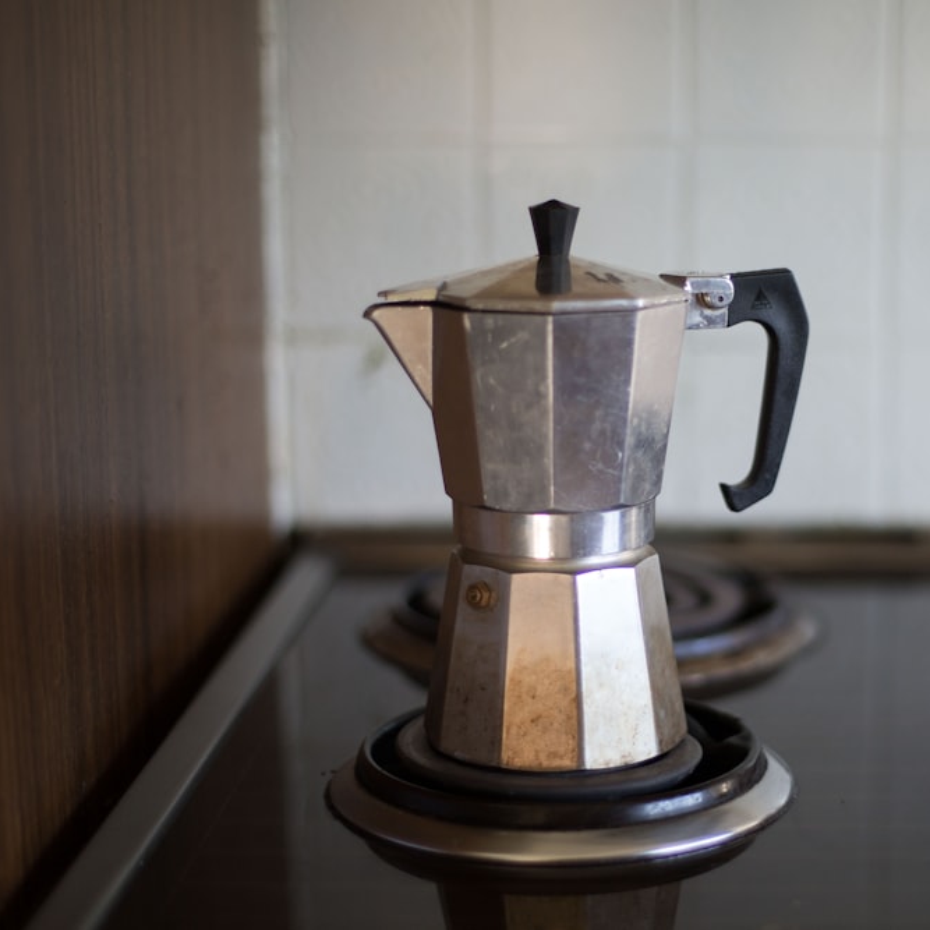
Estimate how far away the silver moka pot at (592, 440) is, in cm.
61.1
